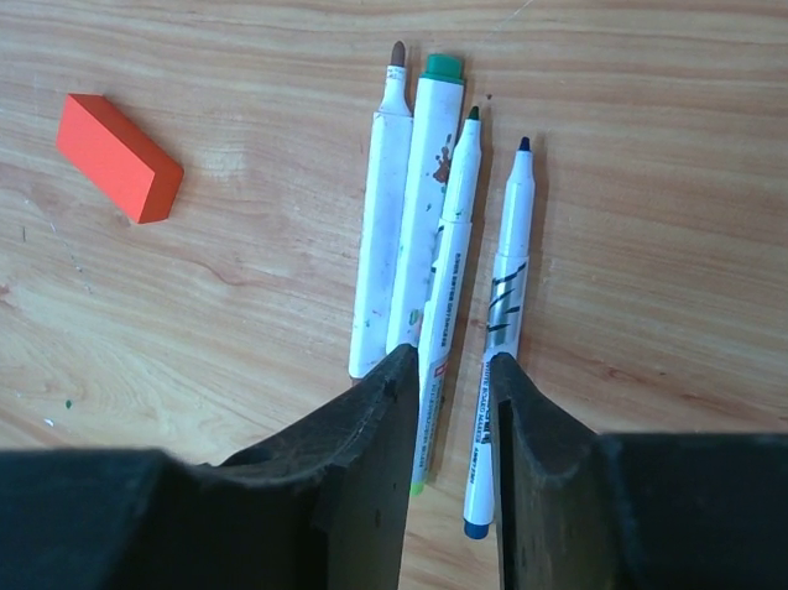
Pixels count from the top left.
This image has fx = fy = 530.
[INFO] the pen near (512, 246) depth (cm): 15
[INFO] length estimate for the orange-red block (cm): 5
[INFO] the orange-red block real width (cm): 3
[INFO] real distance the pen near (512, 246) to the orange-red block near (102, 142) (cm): 16
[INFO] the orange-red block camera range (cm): 20
